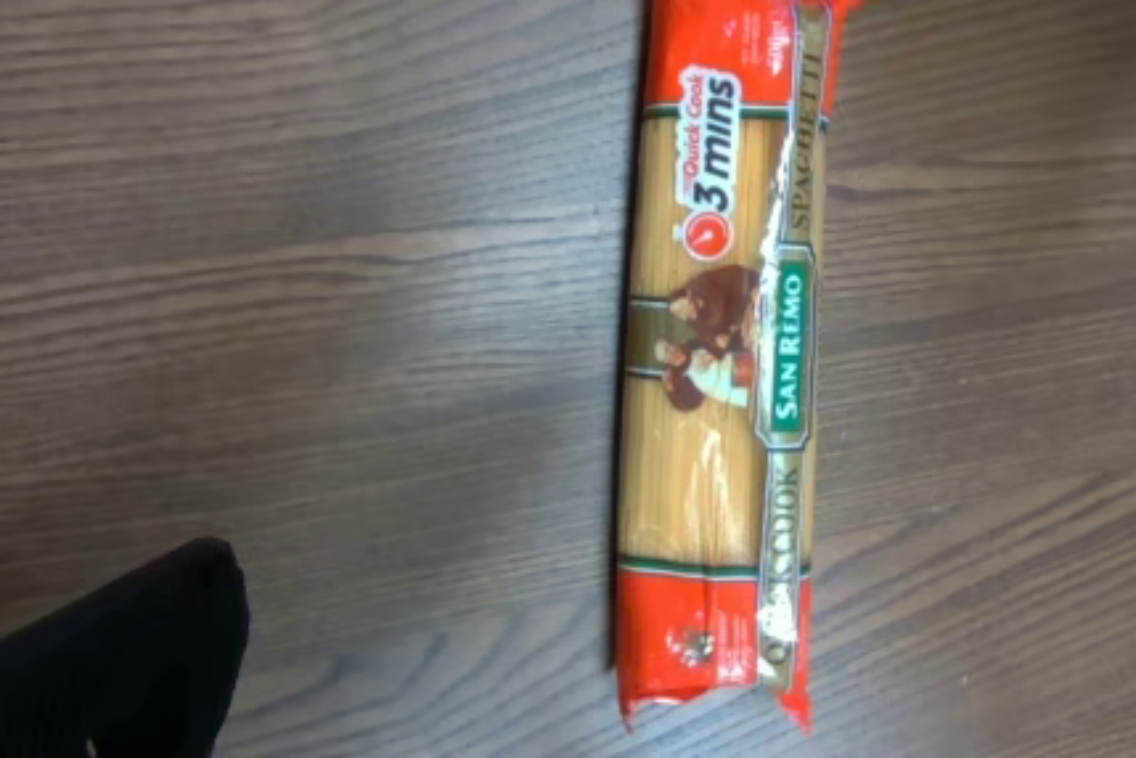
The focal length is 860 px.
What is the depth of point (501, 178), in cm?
35.3
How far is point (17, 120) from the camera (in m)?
0.311
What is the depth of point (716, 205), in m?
0.337
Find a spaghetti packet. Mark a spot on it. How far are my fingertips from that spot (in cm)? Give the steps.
Where the fingertips would meet: at (672, 588), depth ≈ 9.5 cm
Spaghetti packet: at (726, 242), depth ≈ 33.7 cm
Ahead = object depth - fingertip depth = 33.7 - 9.5 = 24.2 cm
Right of the fingertips ≈ 1.9 cm
Down from the fingertips ≈ -5.0 cm
Distance = √(ahead² + right² + down²) = √(24.2² + 1.9² + (-5.0)²) = 24.8 cm
